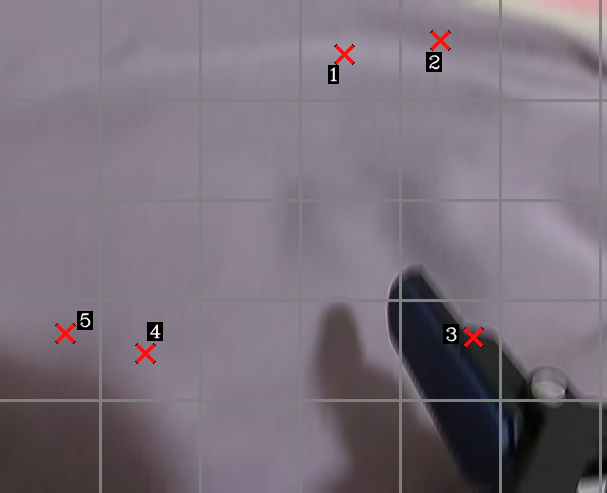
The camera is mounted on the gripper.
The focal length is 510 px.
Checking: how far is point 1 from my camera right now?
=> around 19.2 centimetres
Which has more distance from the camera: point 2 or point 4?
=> point 2
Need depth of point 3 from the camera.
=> around 9.5 centimetres
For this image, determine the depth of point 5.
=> around 12.0 centimetres
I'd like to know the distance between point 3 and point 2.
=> around 14.8 centimetres
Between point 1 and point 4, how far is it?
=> around 13.6 centimetres
